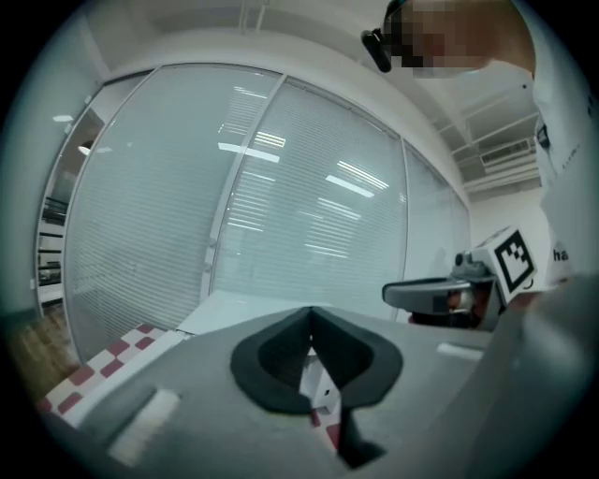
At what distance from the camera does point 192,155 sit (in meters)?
0.50

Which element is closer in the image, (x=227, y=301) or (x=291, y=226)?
(x=227, y=301)

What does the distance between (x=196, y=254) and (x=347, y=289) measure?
2.414 feet

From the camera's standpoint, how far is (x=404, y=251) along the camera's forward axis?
2.938ft

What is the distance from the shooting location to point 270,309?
1.464ft

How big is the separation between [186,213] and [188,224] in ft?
0.15

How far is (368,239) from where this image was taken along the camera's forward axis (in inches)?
30.82

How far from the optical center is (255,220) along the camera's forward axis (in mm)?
584

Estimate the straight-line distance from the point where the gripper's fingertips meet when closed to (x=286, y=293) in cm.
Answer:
53.4

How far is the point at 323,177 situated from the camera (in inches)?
28.17

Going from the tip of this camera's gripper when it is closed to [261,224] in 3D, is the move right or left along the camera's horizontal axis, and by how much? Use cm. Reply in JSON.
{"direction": "left", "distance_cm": 18.2}

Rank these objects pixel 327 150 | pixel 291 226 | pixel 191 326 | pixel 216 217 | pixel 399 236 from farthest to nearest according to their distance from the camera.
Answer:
pixel 399 236 → pixel 327 150 → pixel 291 226 → pixel 216 217 → pixel 191 326

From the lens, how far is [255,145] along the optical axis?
1.979 feet

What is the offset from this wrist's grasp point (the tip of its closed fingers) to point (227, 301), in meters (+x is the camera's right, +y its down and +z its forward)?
(-0.256, 0.159, 0.309)

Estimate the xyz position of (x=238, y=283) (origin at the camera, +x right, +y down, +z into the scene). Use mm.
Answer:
(-263, 184, 540)

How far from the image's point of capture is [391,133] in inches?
39.85

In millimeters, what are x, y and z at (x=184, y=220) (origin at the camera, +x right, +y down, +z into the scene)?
(-484, -76, 484)

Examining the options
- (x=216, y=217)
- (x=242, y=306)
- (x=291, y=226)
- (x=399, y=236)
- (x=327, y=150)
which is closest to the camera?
(x=242, y=306)

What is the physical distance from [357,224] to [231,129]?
0.84 metres

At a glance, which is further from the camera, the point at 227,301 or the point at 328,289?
the point at 328,289

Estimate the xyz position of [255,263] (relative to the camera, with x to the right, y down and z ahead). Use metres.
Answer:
(-0.197, 0.104, 0.571)

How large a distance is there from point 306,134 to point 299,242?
628 mm

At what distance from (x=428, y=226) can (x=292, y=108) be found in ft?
4.76

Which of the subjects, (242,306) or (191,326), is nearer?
(191,326)

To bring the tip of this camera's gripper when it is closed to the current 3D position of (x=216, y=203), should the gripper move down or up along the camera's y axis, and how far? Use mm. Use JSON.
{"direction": "up", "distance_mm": 200}

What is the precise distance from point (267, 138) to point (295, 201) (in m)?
0.37

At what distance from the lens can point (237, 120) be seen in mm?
577
